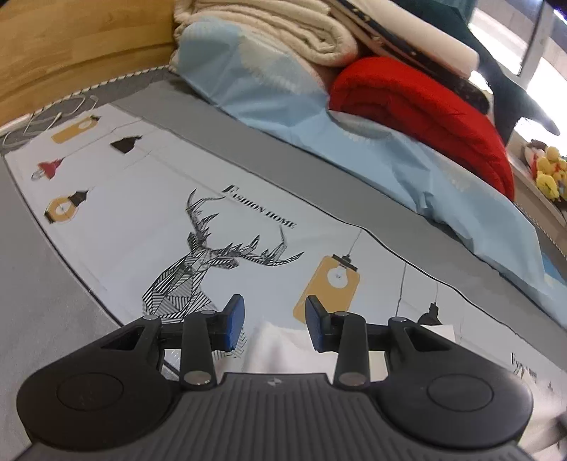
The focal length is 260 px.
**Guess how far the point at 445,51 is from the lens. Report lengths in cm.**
44.2

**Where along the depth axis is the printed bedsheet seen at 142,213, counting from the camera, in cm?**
34.4

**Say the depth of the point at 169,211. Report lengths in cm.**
35.8

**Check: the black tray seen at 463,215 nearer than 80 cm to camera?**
Not in view

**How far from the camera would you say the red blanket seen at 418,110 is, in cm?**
48.9

